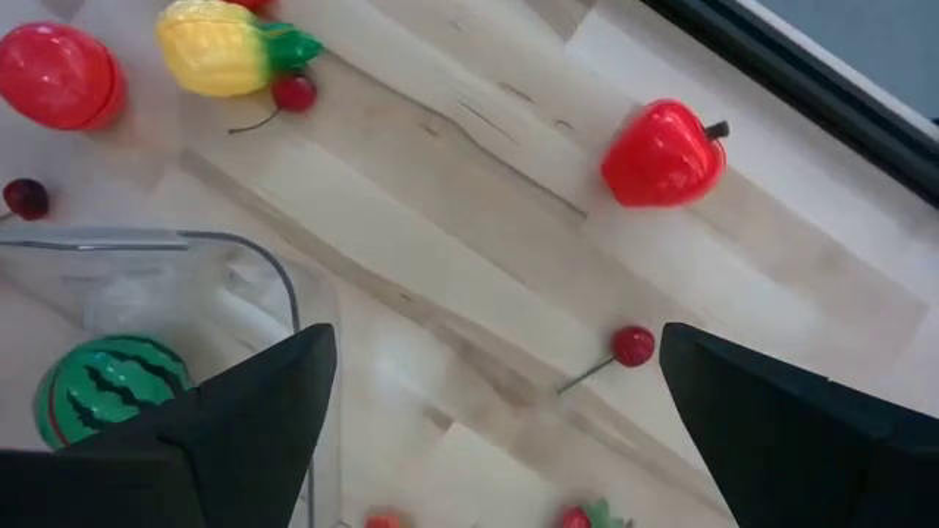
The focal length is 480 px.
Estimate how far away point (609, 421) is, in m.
0.284
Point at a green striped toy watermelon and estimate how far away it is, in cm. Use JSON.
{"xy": [122, 373], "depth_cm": 22.5}
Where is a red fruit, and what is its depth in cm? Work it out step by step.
Position in the image: (666, 159)
Edges: (617, 139), (716, 181)
Apparent span = √((716 − 617)² + (181 − 139)²) = 108 px
Actual span ≈ 5.5 cm
Distance from the camera = focal length × actual span / apparent span = 480 × 5.5 / 108 = 24.4 cm
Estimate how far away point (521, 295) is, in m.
0.284
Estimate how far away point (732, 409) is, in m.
0.084
